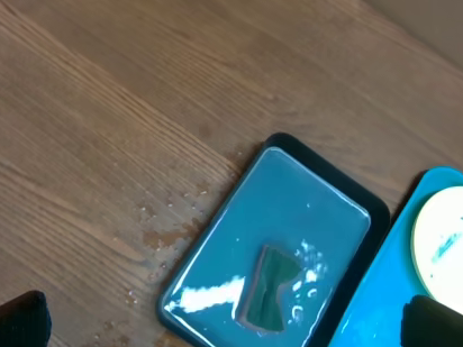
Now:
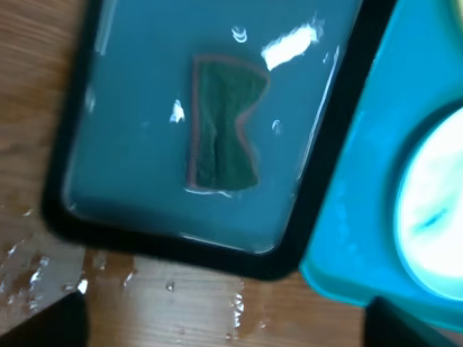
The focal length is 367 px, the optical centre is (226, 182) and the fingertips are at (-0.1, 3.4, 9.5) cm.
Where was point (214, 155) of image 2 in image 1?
[261, 303]
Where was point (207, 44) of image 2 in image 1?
[273, 239]
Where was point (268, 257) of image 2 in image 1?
out of view
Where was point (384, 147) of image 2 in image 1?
[367, 338]
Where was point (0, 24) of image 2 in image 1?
[169, 198]
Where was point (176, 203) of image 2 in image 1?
[227, 329]
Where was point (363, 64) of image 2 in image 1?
[357, 279]
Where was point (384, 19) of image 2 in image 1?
[371, 259]
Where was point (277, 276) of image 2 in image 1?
out of view
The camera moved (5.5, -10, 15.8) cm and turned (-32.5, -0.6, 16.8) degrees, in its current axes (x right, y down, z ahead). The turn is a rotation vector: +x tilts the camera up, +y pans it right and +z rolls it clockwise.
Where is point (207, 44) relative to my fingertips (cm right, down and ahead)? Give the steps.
Match in image 1: (273, 239)
Lens distortion: small
Corrected for the turn = (273, 239) rotated by (32.5, 0.6, -16.8) degrees = (264, 5)
Disparity in x = 264 - 207 = 57 px
Pixels from centre = 264 - 226 = 38 px
Depth = (focal length · move right - pixels from centre · move ahead) / disparity = (367 · 5.5 - 38 · 15.8) / 57 = (2018.5 - 600.4) / 57 = 1418.1 / 57 = 24.9 cm
Right of the camera = (x - centre x) · depth / focal length = (207 - 226) · 24.9 / 367 = -1.3 cm
Down from the camera = (y - centre y) · depth / focal length = (44 - 182) · 24.9 / 367 = -9.4 cm
Offset = (right, down, depth) - fingertips = (-1.3, -9.4, 24.9) - (-0.1, 3.4, 9.5) = (-1.2, -12.8, 15.4) cm
Between the fingers? no
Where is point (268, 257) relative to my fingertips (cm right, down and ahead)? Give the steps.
Match in image 1: out of view, so can't triangulate
Depth ≈ 29.8 cm
Right of the camera = (x - centre x) · depth / focal length = (268 - 226) · 29.8 / 367 = 3.4 cm
Down from the camera = (y - centre y) · depth / focal length = (257 - 182) · 29.8 / 367 = 6.1 cm
Offset = (right, down, depth) - fingertips = (3.4, 6.1, 29.8) - (-0.1, 3.4, 9.5) = (3.5, 2.7, 20.3) cm
Between the fingers? no
